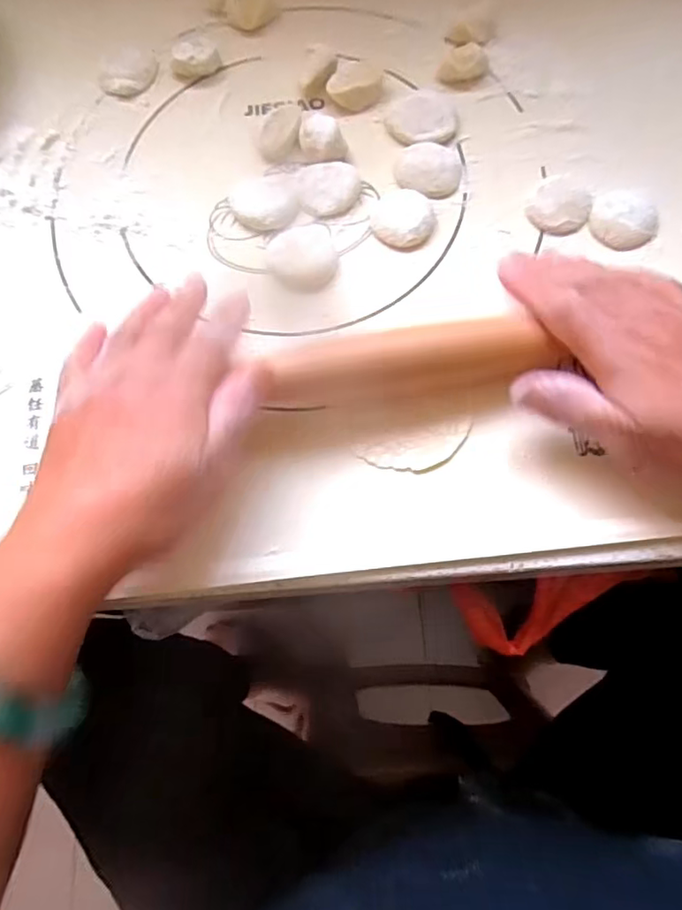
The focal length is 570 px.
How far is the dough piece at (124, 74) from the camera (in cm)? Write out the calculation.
Edge pixels: (99, 74), (157, 74)
True span ≈ 4.0 cm
Apparent span = 157 - 99 = 58 px
Distance from the camera = focal length * true span / apparent span = 570 * 4.0 / 58 = 39.3 cm
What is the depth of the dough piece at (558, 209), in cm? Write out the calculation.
Edge pixels: (524, 207), (591, 206)
True span ≈ 4.0 cm
Apparent span = sqrt((591 - 524)^2 + (207 - 206)^2) = 67 px
Distance from the camera = focal length * true span / apparent span = 570 * 4.0 / 67 = 34.0 cm
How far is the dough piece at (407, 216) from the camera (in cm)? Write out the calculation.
Edge pixels: (369, 220), (437, 220)
True span ≈ 4.0 cm
Apparent span = 437 - 369 = 68 px
Distance from the camera = focal length * true span / apparent span = 570 * 4.0 / 68 = 33.5 cm
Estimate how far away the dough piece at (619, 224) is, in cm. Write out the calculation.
Edge pixels: (588, 220), (659, 220)
True span ≈ 4.2 cm
Apparent span = 659 - 588 = 71 px
Distance from the camera = focal length * true span / apparent span = 570 * 4.2 / 71 = 33.7 cm
